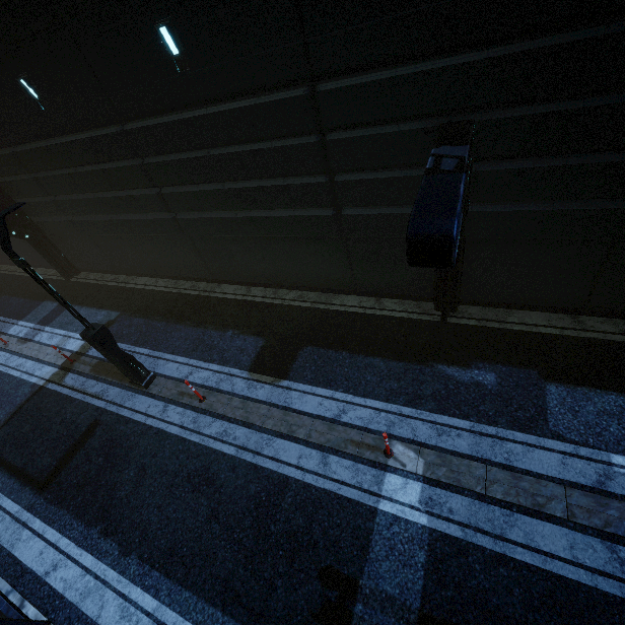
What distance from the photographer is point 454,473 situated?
21.2 feet

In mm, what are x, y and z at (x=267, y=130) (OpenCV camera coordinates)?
(-1060, -4275, 7573)

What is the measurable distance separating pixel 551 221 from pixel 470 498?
5.80 meters

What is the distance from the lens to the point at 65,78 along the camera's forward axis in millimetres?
8807

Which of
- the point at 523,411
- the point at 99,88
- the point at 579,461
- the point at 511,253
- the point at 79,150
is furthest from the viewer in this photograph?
the point at 79,150

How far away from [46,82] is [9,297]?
41.4 feet

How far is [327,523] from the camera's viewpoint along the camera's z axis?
6.41m

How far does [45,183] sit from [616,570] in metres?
18.8

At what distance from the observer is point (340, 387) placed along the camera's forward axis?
8.44m

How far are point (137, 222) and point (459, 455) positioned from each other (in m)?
12.6

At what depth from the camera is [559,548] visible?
5.37 m

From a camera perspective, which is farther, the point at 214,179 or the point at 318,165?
the point at 214,179

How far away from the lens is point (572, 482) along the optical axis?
595 centimetres

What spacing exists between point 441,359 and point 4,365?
16020 millimetres

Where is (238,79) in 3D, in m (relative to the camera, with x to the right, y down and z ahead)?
(-1.64, -5.19, 7.18)

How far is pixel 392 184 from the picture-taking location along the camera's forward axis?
293 inches

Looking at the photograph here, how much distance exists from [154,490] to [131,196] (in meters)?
9.17

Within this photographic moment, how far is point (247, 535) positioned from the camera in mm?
6598

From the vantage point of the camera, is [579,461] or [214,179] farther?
[214,179]

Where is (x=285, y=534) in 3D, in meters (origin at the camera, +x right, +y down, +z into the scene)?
(-0.53, 4.37, 6.45)

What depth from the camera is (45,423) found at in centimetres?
1005

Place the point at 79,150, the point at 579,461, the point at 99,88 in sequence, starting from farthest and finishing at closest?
the point at 79,150, the point at 99,88, the point at 579,461
